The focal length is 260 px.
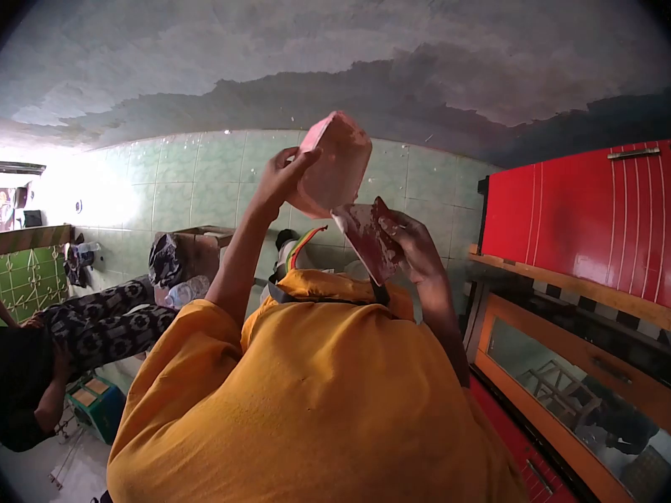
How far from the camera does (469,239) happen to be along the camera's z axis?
1317 mm

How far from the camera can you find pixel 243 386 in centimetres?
17.9

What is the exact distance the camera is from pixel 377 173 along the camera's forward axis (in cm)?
129.9

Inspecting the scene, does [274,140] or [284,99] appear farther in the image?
[274,140]

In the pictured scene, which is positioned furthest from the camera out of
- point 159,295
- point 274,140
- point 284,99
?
point 274,140

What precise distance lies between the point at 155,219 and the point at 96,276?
0.794m

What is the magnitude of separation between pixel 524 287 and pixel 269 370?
5.114ft

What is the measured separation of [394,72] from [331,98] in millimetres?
314

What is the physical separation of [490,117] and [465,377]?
0.936 meters

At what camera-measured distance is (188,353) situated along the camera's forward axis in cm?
24.4

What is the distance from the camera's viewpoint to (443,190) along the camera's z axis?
128.6cm

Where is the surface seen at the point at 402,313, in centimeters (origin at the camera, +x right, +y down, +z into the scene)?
(12.8, 11.7, 47.0)

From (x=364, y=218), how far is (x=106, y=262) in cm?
186.3

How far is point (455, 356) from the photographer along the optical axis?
1.231ft

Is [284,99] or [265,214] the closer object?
[265,214]

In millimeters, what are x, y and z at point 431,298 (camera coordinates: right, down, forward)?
(153, 73, 387)

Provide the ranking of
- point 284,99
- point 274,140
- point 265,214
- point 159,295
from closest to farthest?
point 265,214 < point 159,295 < point 284,99 < point 274,140

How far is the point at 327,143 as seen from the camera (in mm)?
489

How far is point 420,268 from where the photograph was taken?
1.257 ft

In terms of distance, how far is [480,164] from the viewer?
4.204 feet

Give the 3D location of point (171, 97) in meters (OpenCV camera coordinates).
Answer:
(-0.676, -0.648, 0.768)

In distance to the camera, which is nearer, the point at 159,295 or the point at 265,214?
the point at 265,214

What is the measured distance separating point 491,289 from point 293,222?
3.673 ft
